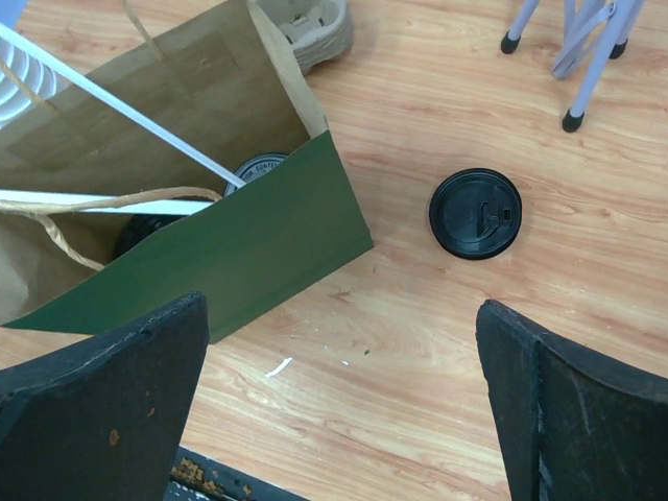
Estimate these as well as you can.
**Sideways move to line up with the lid near x=475, y=213, please.**
Right by 12.6 cm

**Is the green paper bag near x=223, y=91 positioned less than 11 cm from the arm's fingertips?**
No

**How far away along the pointing direction is the lid near x=475, y=213 from the gripper fingertips?**
24.3 cm

